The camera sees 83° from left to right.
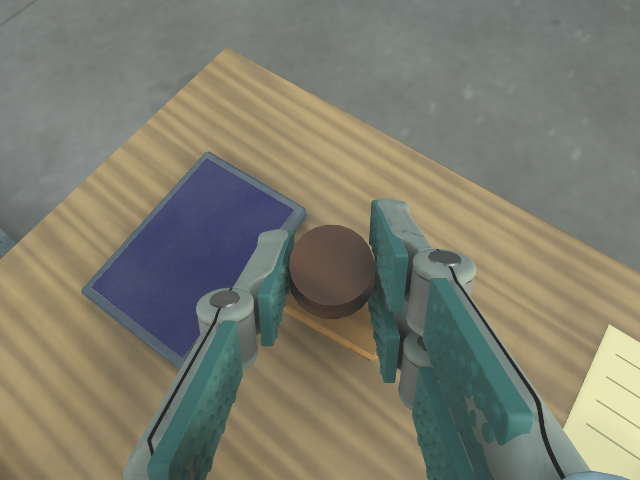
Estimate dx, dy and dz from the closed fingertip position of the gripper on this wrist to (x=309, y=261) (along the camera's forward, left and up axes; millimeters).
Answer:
(-10, 7, 5)

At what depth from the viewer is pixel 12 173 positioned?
1.394 m

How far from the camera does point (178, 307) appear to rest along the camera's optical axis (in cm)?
20.9

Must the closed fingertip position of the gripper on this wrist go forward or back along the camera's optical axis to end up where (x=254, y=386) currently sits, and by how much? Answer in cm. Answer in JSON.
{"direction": "forward", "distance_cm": 7.6}

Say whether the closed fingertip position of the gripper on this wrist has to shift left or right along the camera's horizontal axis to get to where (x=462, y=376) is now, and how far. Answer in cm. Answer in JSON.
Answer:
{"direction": "right", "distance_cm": 2.1}

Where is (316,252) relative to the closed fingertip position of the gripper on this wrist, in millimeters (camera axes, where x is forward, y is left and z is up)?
(-9, 5, 8)

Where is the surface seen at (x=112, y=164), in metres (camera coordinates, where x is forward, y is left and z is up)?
(0.262, 0.150, 0.055)

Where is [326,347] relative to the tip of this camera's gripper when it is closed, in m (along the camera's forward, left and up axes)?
(0.083, 0.000, -0.051)

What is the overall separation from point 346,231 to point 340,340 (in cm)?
6.4

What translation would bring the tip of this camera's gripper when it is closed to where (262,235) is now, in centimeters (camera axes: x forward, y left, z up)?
(0.7, 2.6, 1.4)

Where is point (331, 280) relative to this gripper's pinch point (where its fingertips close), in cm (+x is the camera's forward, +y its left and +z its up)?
(-1.2, 0.0, -0.1)

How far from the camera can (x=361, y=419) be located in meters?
0.199

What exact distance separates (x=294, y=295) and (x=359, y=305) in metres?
0.023

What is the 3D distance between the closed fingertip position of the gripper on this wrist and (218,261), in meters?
0.110

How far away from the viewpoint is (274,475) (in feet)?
0.624

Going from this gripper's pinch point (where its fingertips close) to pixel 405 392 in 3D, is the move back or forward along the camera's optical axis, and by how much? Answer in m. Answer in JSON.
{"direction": "back", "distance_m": 0.027}

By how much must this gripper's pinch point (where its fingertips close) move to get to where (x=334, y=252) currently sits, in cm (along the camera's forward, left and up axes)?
(-0.9, -0.1, 0.8)

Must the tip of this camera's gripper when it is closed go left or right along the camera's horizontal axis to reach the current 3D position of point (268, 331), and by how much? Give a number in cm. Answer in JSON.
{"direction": "left", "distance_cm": 1.9}

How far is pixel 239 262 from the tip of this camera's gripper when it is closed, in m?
0.103

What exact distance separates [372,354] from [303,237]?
2.78 inches
